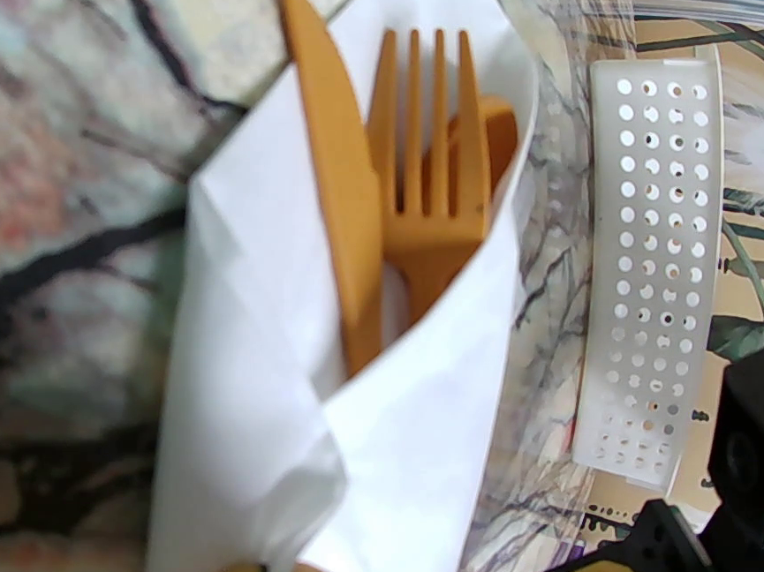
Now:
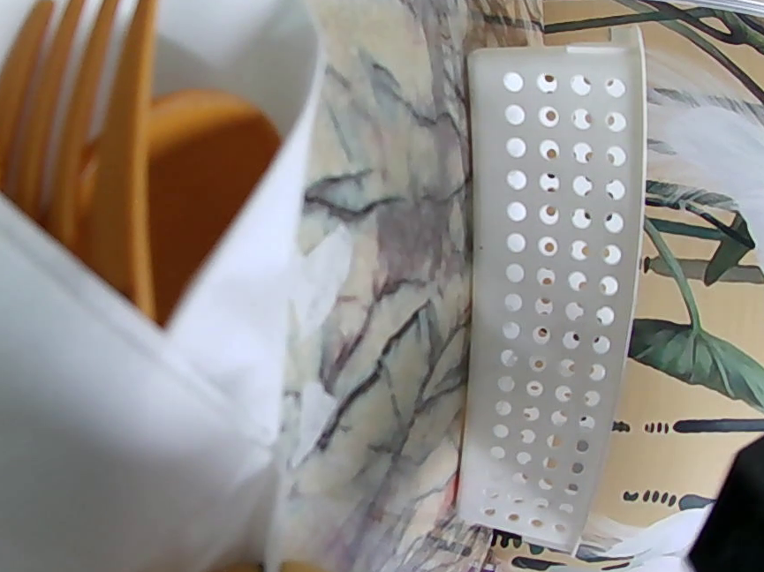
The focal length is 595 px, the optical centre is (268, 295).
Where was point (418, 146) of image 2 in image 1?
[565, 127]
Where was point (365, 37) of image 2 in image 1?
[539, 44]
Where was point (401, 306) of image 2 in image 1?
[557, 242]
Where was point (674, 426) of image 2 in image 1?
hidden
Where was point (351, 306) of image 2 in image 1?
[535, 228]
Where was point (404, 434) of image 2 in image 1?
[551, 353]
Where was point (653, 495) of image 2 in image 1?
hidden
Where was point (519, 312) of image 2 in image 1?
[629, 272]
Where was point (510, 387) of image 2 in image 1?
[621, 337]
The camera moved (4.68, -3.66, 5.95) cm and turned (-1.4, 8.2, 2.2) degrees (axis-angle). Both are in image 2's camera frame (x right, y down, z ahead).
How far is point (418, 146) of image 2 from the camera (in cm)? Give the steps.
Match in image 1: (565, 127)
Lens distortion: too large to triangulate
Depth by eye: about 19.0 cm
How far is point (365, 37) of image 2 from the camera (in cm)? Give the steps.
Match in image 1: (539, 44)
Lens distortion: too large to triangulate
Depth by eye: about 14.7 cm
